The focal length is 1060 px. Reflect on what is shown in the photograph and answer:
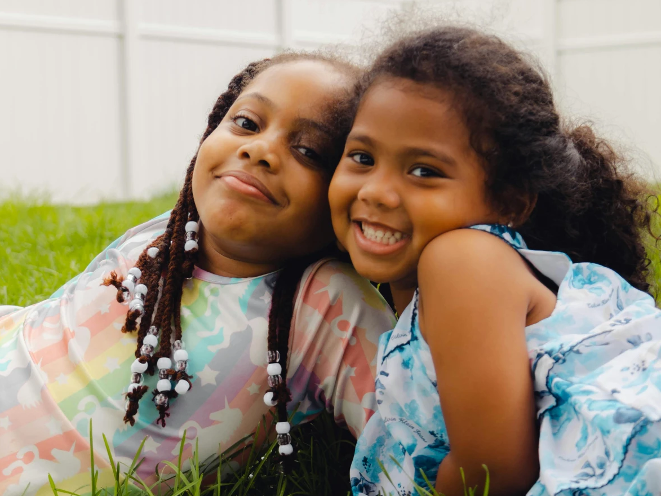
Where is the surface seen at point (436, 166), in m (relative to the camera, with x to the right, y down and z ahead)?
(0.15, -0.12, 1.54)

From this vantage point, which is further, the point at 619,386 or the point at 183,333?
the point at 183,333

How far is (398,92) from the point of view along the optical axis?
61.8 inches

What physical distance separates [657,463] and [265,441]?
0.81m

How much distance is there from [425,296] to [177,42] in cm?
750

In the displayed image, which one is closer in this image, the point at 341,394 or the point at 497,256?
the point at 497,256

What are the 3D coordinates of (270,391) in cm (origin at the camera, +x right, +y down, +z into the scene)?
(-10, 24, 178)

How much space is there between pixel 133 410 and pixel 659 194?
104 cm

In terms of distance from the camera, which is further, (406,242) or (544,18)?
(544,18)

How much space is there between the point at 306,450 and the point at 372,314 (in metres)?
0.34

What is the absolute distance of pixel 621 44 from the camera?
998 centimetres

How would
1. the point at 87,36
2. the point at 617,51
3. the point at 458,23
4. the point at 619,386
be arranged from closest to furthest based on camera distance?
1. the point at 619,386
2. the point at 458,23
3. the point at 87,36
4. the point at 617,51

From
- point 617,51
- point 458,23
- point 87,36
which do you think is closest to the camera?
point 458,23

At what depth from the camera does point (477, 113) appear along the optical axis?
1553 millimetres

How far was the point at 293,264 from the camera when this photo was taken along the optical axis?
72.8 inches

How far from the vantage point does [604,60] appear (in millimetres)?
10100

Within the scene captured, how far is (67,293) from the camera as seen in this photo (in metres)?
2.01

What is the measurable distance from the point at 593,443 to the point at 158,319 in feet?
2.51

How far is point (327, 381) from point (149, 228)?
22.1 inches

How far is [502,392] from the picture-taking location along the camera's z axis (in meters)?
1.39

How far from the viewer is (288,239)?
1781 mm

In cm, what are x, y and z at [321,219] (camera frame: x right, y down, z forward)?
(-2, -5, 179)

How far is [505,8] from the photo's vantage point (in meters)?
2.03
